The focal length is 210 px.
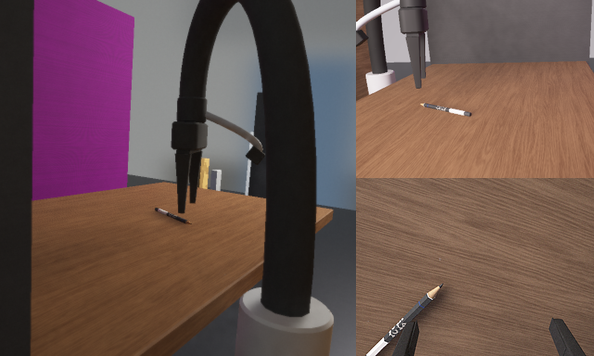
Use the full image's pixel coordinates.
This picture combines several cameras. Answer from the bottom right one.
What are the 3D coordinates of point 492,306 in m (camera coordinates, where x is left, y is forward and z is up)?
(-0.016, 0.189, -0.036)

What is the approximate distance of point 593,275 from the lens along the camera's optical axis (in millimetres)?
172

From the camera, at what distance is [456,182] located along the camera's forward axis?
0.131 m

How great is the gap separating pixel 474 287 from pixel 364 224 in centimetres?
9.5

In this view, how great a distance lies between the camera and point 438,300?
0.183m

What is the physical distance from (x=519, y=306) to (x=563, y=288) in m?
0.041

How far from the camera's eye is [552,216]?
144mm

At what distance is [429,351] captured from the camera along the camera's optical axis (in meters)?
0.222

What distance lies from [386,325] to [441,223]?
0.390ft

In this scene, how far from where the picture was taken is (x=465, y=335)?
210 millimetres

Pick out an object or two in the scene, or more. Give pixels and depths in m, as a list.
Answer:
- pencil (404, 320): 0.186 m

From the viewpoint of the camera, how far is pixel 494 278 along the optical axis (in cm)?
17.1

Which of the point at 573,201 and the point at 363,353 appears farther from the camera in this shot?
the point at 363,353

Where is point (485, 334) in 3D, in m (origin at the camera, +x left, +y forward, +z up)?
(-0.011, 0.209, -0.067)

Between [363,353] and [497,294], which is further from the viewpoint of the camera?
[363,353]

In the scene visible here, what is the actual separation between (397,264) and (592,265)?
15.3cm

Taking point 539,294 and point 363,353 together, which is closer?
point 539,294

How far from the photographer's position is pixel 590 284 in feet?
0.582
